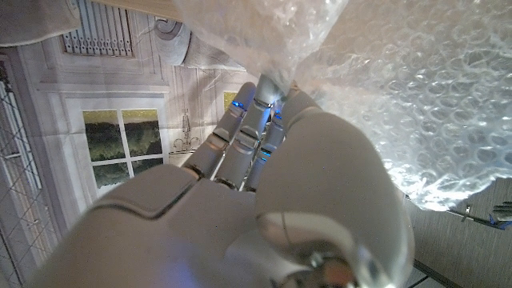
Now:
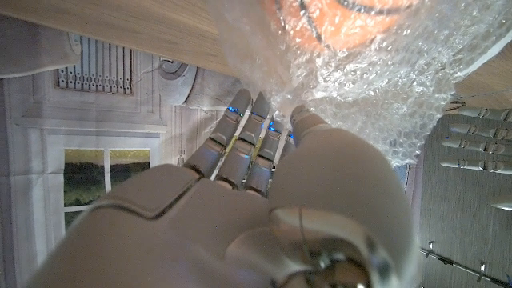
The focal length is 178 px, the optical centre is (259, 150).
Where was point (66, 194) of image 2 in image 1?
[91, 151]
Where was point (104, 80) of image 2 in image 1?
[106, 43]
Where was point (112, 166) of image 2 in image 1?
[126, 125]
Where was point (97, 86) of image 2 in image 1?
[100, 49]
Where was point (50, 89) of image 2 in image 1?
[59, 54]
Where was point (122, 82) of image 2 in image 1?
[122, 45]
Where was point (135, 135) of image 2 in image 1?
[142, 96]
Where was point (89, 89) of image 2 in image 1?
[94, 53]
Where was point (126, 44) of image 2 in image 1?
[120, 4]
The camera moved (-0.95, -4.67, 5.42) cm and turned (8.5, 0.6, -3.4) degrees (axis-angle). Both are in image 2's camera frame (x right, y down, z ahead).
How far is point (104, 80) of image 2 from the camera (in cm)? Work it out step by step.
Same point in image 1: (106, 43)
Lens distortion: small, but non-square pixels can throw off triangulation
Estimated depth: about 40.5 cm
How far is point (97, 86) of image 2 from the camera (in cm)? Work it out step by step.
Same point in image 1: (100, 49)
Lens distortion: small, but non-square pixels can throw off triangulation
Estimated depth: about 40.1 cm
